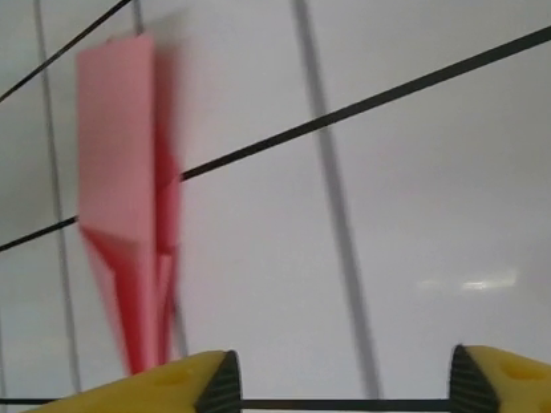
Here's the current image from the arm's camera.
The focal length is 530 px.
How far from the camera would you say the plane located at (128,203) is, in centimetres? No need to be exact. About 26 cm.
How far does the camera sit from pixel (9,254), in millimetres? The camera is 370 mm from pixel (9,254).
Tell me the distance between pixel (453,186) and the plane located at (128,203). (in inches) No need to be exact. Roughly 6 in.
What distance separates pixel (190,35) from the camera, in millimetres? Somewhere near 239 mm.
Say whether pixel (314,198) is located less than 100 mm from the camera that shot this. No
